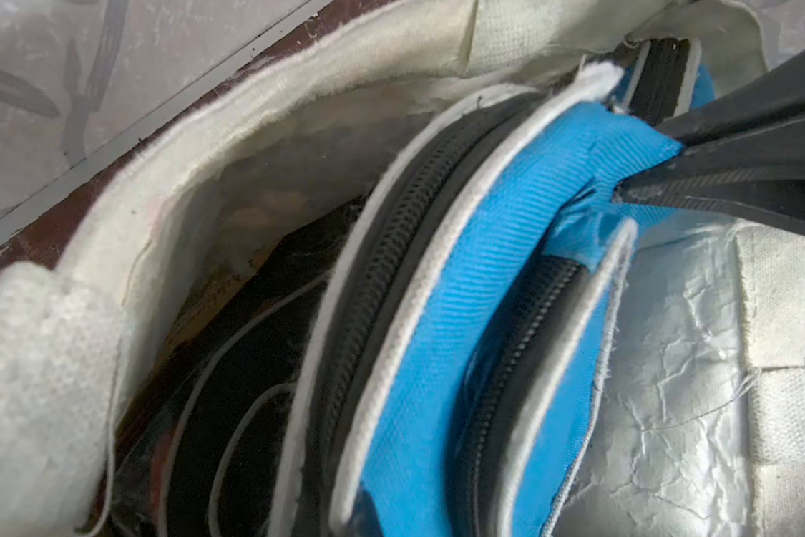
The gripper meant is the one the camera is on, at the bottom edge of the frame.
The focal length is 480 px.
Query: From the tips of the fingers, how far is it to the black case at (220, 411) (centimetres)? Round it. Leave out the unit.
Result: 15
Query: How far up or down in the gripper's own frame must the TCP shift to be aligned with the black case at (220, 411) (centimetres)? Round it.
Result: down: 8
